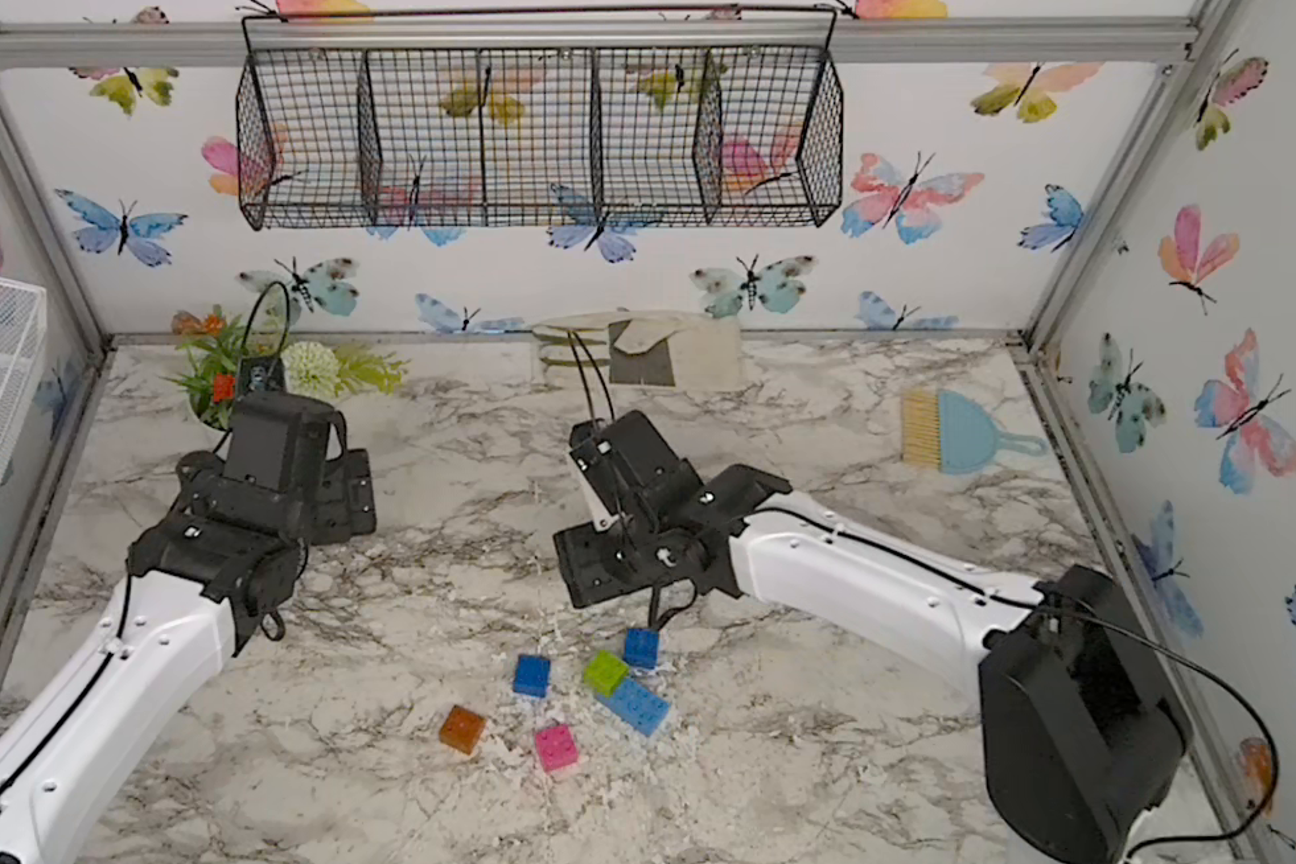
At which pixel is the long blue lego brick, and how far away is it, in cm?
(634, 703), 92.1 cm
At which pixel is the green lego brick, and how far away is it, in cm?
(605, 671), 91.8 cm
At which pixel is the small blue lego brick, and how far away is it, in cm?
(530, 675), 93.3 cm
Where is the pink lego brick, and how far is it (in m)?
(555, 744), 0.889 m
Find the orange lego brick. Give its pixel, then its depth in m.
(463, 728), 0.900 m
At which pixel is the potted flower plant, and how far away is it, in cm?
(216, 346), 98.3 cm
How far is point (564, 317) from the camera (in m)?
1.255
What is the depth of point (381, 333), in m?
1.271
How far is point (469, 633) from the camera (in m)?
0.981
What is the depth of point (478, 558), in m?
1.037
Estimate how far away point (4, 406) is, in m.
0.708
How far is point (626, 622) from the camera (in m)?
0.989
